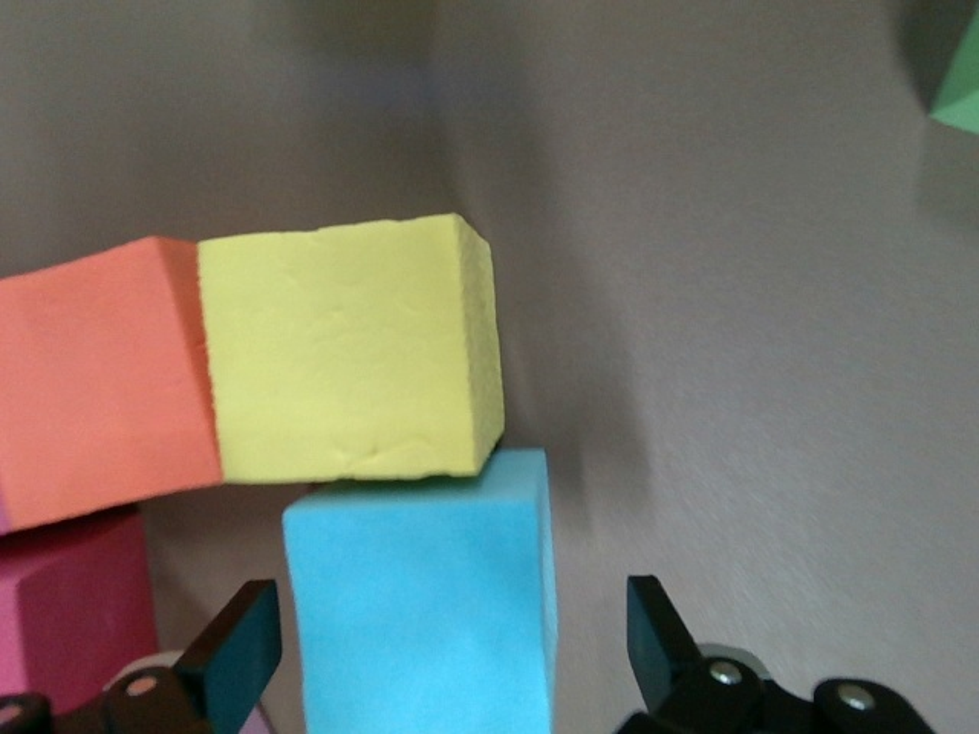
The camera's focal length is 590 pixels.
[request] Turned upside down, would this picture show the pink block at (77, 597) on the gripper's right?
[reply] yes
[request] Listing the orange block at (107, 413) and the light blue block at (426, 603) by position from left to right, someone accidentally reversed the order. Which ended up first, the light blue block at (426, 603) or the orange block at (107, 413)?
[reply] the light blue block
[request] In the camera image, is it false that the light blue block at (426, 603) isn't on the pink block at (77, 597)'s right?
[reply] yes
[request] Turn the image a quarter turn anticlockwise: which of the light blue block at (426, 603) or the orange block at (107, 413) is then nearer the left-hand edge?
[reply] the orange block
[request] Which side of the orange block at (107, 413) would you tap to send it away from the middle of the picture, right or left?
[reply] right
